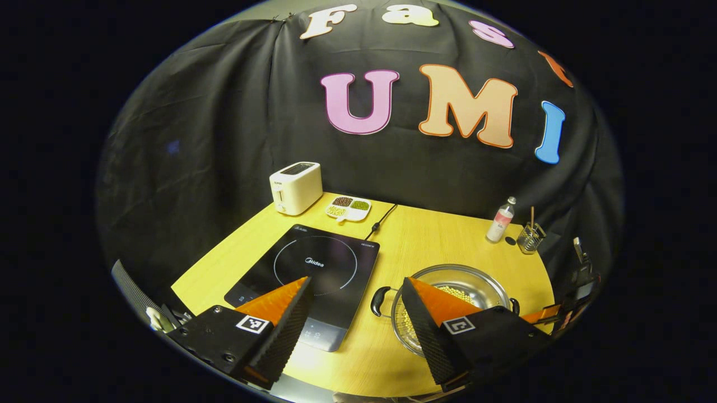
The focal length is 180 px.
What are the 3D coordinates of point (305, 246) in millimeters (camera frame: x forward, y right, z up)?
(417, -134, -112)

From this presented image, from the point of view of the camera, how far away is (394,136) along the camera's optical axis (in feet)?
1.820

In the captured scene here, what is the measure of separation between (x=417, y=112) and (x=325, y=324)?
0.666 m

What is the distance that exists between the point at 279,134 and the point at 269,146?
84 millimetres

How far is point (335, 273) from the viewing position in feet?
1.144

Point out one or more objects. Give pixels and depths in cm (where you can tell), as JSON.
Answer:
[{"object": "steel pot", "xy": [476, 282], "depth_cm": 30.0}, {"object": "yellow table", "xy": [442, 240], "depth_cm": 50.9}, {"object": "small divided dish", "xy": [348, 209], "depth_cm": 65.4}, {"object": "wire holder", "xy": [528, 239]}, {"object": "white toaster", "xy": [296, 187], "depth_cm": 56.4}, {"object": "black induction cooktop", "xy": [313, 268], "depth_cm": 35.6}]

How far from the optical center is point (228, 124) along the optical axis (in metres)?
0.513

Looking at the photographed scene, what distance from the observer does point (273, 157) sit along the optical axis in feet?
2.450

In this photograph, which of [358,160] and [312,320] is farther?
[358,160]

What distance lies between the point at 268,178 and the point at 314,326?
761mm

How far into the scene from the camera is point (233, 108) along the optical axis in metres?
0.493

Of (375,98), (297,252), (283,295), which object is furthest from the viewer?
(375,98)

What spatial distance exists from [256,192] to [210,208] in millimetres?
251

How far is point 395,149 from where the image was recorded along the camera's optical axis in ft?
1.900

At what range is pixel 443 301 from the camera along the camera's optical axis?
3.96 inches

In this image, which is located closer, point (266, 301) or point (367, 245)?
point (266, 301)

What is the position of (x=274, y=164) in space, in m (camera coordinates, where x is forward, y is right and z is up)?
(0.767, -0.410, 0.227)

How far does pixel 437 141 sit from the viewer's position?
0.513 meters
